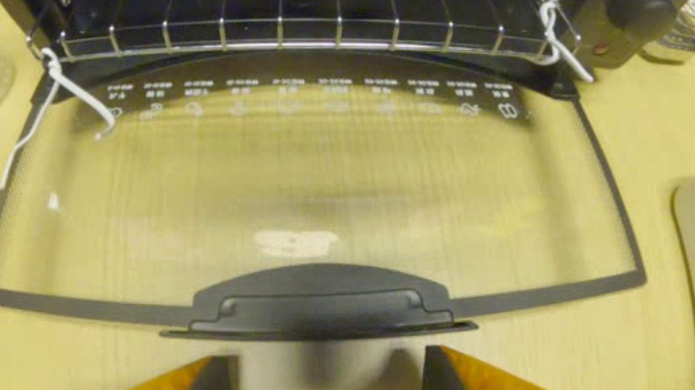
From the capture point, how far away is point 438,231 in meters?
0.188

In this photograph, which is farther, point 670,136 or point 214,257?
point 670,136

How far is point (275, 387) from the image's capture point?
155 mm

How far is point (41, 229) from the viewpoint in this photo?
170 mm

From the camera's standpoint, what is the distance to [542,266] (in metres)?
0.185

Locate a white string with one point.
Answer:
(96, 104)

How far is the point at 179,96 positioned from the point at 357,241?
123mm

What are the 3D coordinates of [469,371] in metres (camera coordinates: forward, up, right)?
(0.127, -0.066, 0.041)

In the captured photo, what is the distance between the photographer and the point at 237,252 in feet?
0.579

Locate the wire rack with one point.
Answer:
[286,22]

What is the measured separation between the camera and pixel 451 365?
0.436ft

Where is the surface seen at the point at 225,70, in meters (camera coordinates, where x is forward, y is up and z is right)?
(0.213, 0.075, -0.064)

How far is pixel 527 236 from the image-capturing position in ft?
0.627

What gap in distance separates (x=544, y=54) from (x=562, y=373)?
16.7cm

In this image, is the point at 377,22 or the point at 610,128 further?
the point at 610,128

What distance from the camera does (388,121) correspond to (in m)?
0.209

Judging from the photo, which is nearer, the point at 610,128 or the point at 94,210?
the point at 94,210

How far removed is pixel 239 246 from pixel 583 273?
16.3 cm

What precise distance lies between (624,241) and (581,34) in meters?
0.125
